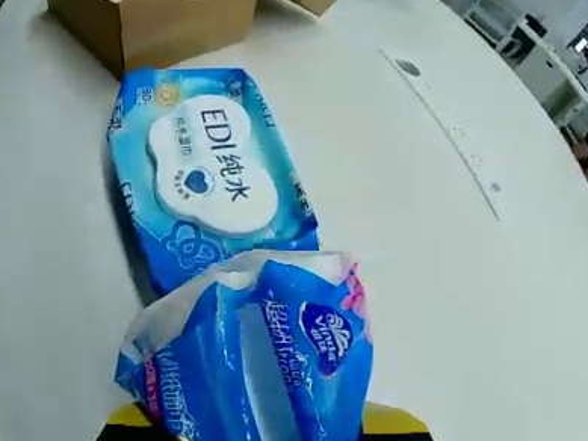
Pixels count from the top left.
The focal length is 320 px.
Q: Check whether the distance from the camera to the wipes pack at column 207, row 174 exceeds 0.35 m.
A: Nope
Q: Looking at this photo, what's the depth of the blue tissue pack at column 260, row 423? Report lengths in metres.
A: Approximately 0.064 m
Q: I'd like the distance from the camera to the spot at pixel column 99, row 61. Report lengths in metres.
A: Approximately 0.257 m
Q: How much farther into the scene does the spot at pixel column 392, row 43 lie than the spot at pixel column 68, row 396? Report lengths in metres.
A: Approximately 0.316 m
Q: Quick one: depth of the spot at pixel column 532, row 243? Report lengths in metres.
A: Approximately 0.334 m
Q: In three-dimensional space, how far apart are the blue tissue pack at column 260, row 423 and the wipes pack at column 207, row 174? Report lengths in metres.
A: Approximately 0.151 m
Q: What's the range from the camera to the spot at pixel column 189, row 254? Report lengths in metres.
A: Approximately 0.165 m
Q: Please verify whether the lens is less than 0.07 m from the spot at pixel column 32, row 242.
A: Nope
